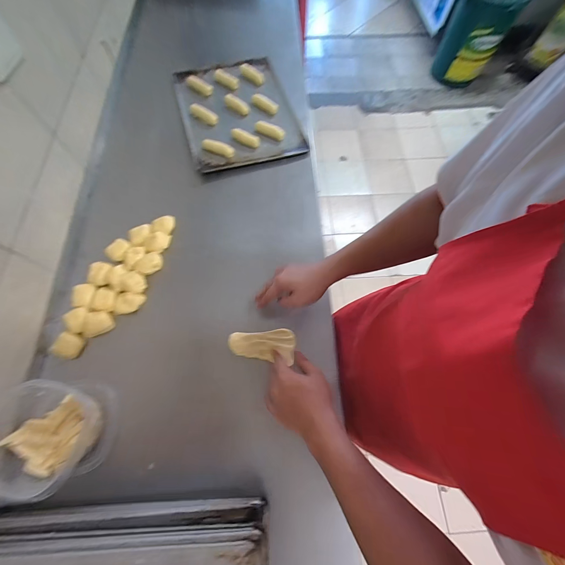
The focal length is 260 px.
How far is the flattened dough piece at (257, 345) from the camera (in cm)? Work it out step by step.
Edges: (228, 336), (295, 349)
Real size ≈ 14.4 cm
Size in the image = √((295 - 228)² + (349 - 336)²) = 68 px
Depth = focal length × real size / size in the image = 260 × 14.4 / 68 = 55.1 cm
